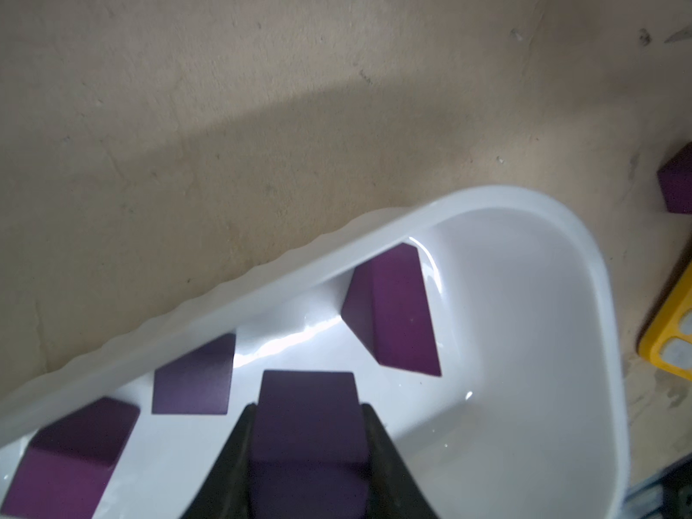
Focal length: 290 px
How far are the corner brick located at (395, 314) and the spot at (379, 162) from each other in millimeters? 64 mm
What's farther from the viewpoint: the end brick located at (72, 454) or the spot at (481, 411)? The spot at (481, 411)
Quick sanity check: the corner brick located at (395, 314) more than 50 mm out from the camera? Yes
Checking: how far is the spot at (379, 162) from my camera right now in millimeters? 136 mm
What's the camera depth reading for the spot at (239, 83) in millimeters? 110 mm
